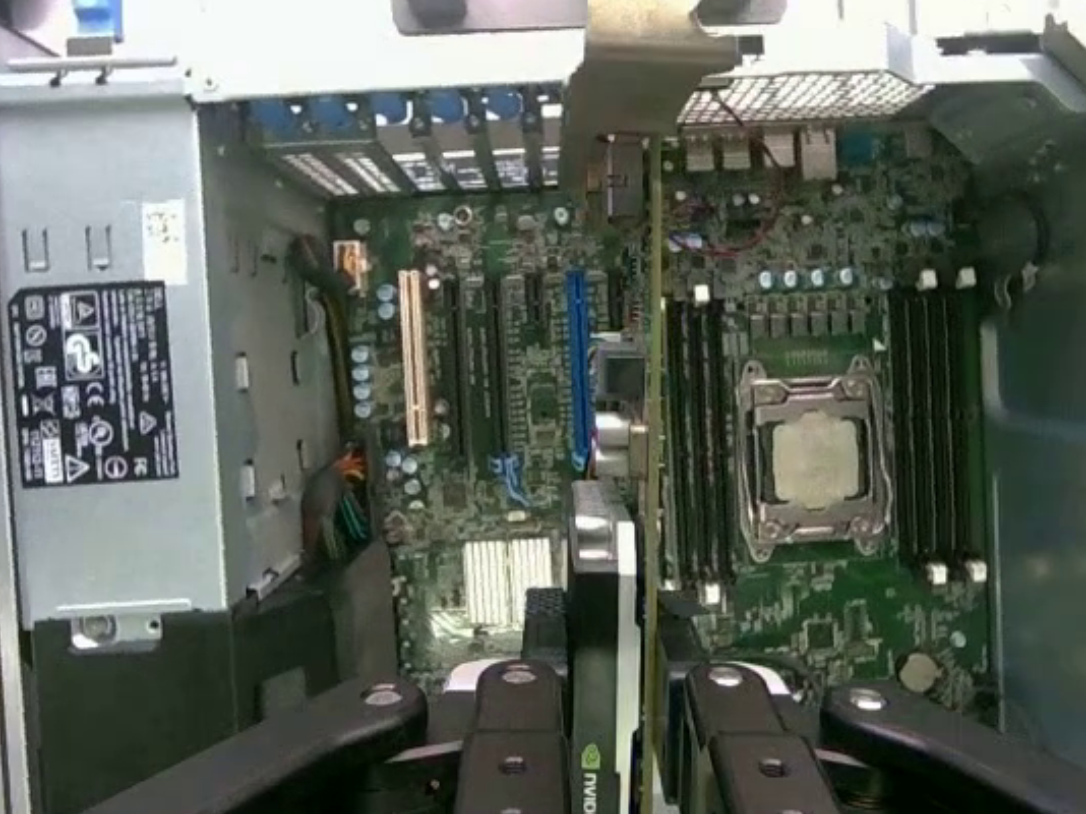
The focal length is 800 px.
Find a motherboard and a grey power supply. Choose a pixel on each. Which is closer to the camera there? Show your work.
Motherboard: at (509, 377), depth ≈ 40.4 cm
Grey power supply: at (104, 397), depth ≈ 25.4 cm
Compare the depths: 25.4 < 40.4
Answer: grey power supply
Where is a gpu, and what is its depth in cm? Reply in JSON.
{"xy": [609, 578], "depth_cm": 12.9}
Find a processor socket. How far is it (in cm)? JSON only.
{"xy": [810, 454], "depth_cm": 40.3}
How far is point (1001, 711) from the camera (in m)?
0.407
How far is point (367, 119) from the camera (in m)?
0.290
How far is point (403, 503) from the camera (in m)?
0.402
